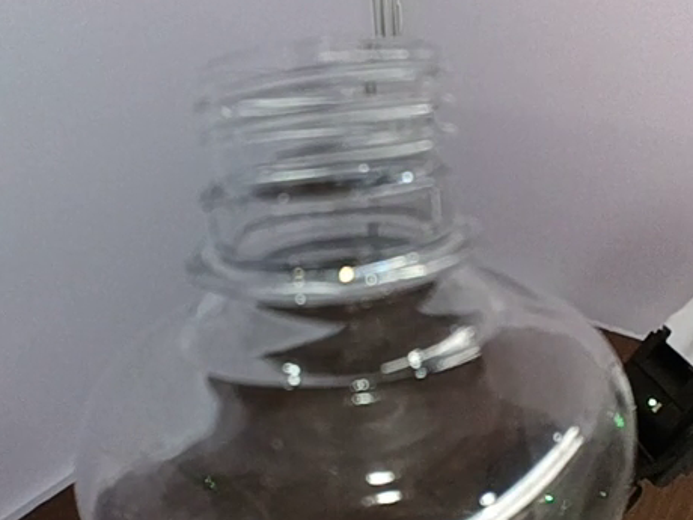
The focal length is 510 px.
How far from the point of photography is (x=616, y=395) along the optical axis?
315 millimetres

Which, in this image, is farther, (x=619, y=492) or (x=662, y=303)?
(x=662, y=303)

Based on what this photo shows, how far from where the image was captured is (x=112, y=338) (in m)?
0.599

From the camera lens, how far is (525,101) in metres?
0.746

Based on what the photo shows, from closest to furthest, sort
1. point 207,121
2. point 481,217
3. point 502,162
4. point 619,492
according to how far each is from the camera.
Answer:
1. point 619,492
2. point 207,121
3. point 502,162
4. point 481,217

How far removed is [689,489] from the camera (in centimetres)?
43.1

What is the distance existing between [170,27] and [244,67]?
0.126m

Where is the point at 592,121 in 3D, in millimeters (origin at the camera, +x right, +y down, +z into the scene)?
(366, -213, 681)

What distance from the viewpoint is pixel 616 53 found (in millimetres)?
615

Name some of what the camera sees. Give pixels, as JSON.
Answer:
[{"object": "clear bottle", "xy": [353, 416]}]

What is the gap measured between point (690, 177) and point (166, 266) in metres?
0.739

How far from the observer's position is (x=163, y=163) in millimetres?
613

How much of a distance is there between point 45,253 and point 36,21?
0.866 ft

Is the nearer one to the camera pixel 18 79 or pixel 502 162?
pixel 18 79

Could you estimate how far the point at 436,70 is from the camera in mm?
800

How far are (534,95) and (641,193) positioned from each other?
224 millimetres

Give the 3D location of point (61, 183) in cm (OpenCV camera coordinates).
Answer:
(-32.7, -9.2, 51.6)

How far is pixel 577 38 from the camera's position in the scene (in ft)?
2.117
